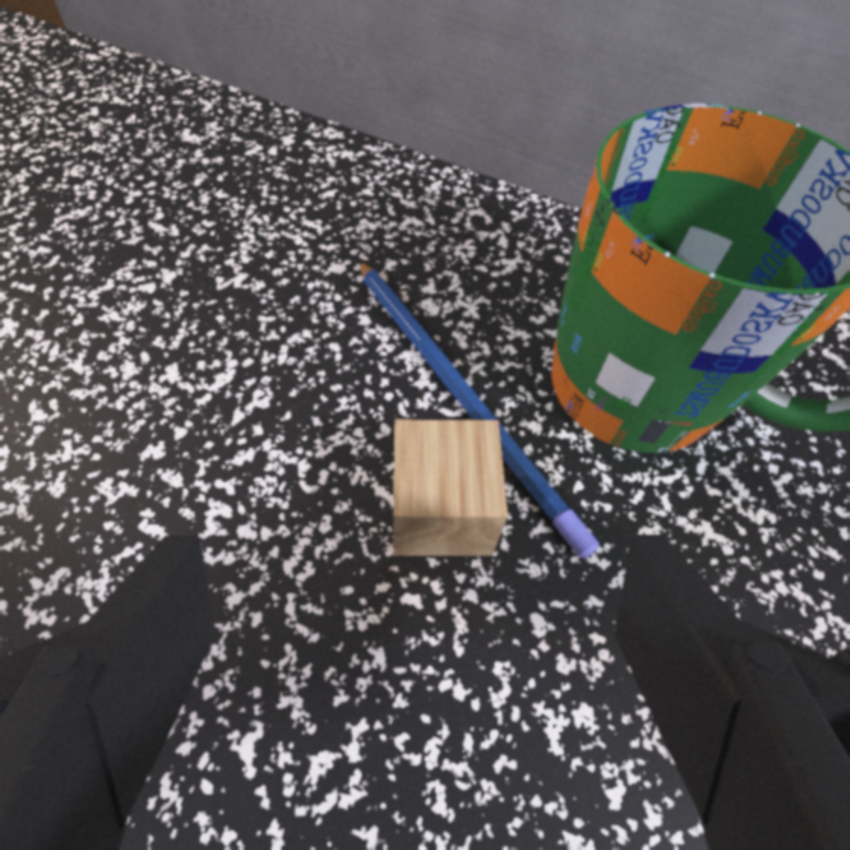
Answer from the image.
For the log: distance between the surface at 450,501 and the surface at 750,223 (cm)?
13.3
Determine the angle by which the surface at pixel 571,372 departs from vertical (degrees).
7
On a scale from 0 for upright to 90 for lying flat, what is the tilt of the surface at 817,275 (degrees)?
4
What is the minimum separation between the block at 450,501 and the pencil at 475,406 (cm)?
0.6
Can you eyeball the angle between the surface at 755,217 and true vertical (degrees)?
4
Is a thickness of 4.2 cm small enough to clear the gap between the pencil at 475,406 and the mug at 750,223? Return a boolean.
false
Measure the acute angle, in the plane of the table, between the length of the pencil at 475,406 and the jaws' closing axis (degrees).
58
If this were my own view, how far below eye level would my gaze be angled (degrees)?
58
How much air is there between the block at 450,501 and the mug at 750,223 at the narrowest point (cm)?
3.4
